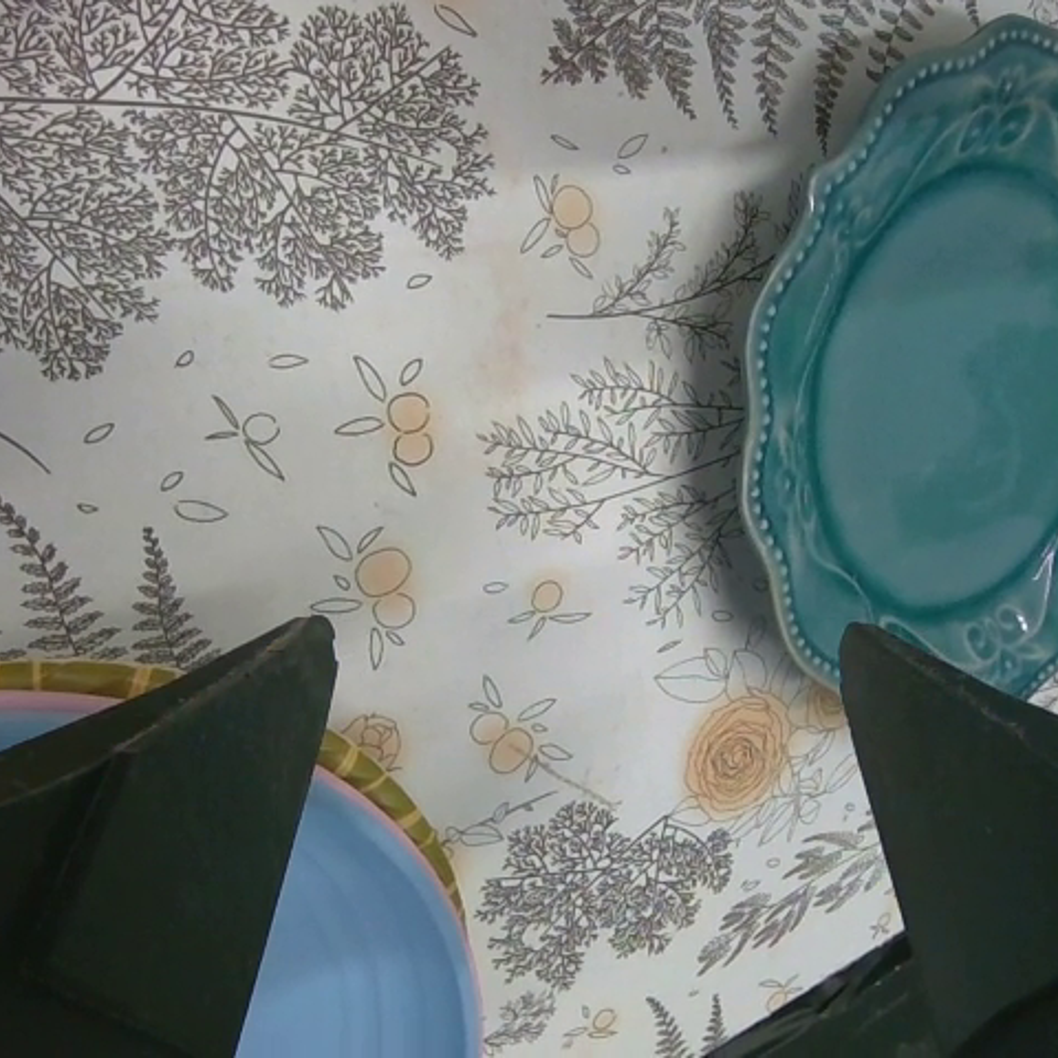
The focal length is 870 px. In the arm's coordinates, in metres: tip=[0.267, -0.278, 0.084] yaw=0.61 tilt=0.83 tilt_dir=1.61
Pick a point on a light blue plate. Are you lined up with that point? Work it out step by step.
Light blue plate: pixel (369, 975)
Spot straight below the gripper: (447, 564)
Gap right in the picture: about -0.030 m
Gap up in the picture: about -0.084 m
Picture right, in the arm's axes = (cos(yaw), sin(yaw)) = (cos(0.61), sin(0.61)) = (0.820, 0.573)
Picture up, in the arm's axes = (-sin(yaw), cos(yaw)) = (-0.573, 0.820)
Move = gap right * picture right + gap up * picture up = -0.030 * (0.820, 0.573) + (-0.084) * (-0.573, 0.820) = (0.024, -0.086) m
Target = tip + move = (0.267, -0.278) + (0.024, -0.086) = (0.291, -0.364) m
Distance to move = sqrt(0.024^2 + (-0.086)^2) = 0.089 m
Lined up (within 0.02 m)? 0.089 >= 0.02, so no
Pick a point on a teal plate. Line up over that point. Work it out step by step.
Teal plate: pixel (979, 340)
Spot straight below the gripper: (447, 564)
Gap right in the picture: about 0.167 m
Gap up in the picture: about 0.054 m
Picture right, in the arm's axes = (cos(yaw), sin(yaw)) = (cos(0.61), sin(0.61)) = (0.820, 0.573)
Picture up, in the arm's axes = (-sin(yaw), cos(yaw)) = (-0.573, 0.820)
Move = gap right * picture right + gap up * picture up = 0.167 * (0.820, 0.573) + 0.054 * (-0.573, 0.820) = (0.106, 0.140) m
Target = tip + move = (0.267, -0.278) + (0.106, 0.140) = (0.373, -0.138) m
Distance to move = sqrt(0.106^2 + 0.140^2) = 0.176 m
Lined up to begin with (within 0.02 m)? 0.176 >= 0.02, so no
